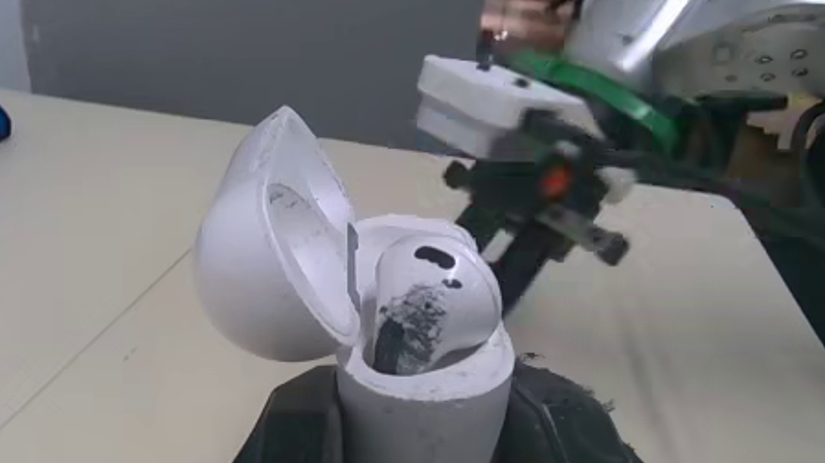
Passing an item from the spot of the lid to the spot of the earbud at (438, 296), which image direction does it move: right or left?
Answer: right
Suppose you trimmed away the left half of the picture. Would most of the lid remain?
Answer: no
